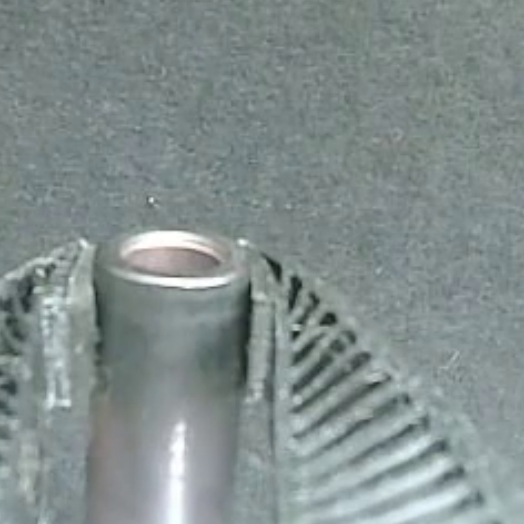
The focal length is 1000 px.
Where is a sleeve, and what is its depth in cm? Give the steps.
Pixel: (167, 380)
Endpoints: (94, 394), (241, 401)
Apparent size = √((241 − 94)² + (401 − 394)²) = 147 px
True size ≈ 1.8 cm
Depth = focal length × true size ÷ apparent size = 1000 × 1.8 ÷ 147 = 12.2 cm
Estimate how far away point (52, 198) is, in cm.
22.3
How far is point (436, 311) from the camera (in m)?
0.233
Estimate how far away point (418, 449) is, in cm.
9.4
